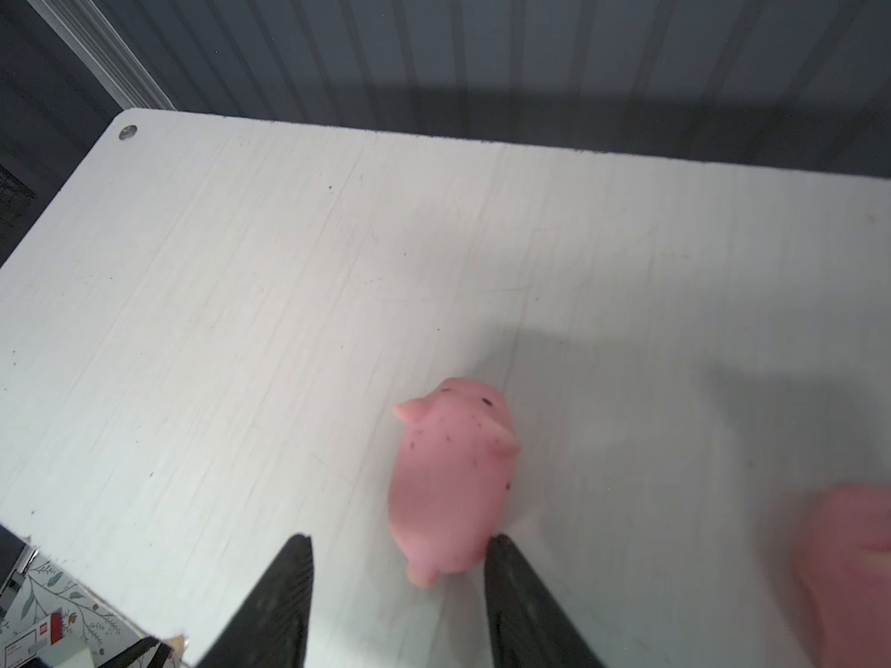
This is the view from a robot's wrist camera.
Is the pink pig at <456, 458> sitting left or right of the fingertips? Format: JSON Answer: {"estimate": "right"}
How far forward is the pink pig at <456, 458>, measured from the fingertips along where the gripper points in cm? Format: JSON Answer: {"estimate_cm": 1.0}
